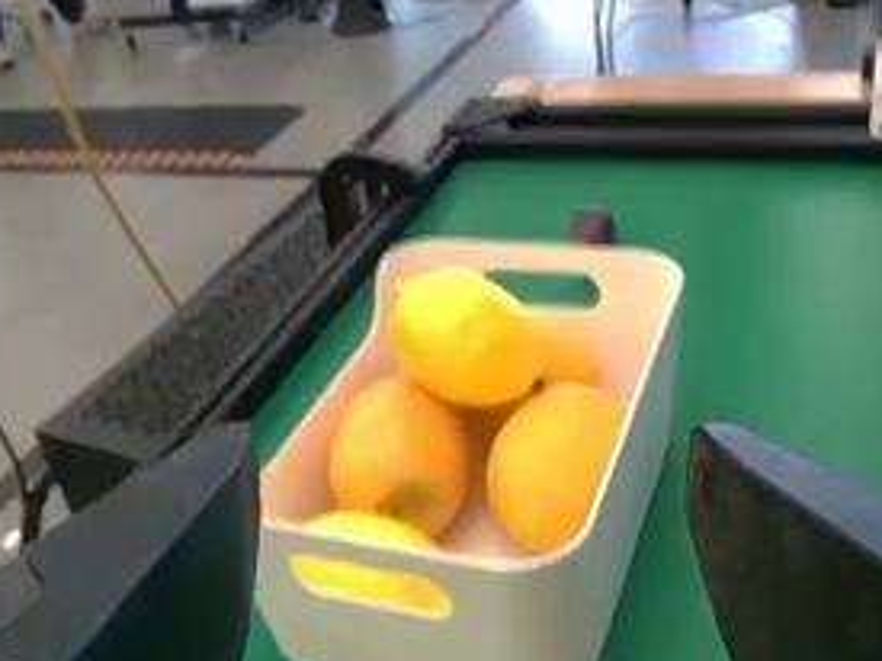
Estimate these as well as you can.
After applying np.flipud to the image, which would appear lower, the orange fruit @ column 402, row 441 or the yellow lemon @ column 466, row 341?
the yellow lemon
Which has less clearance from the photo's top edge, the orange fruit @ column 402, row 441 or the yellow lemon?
the yellow lemon
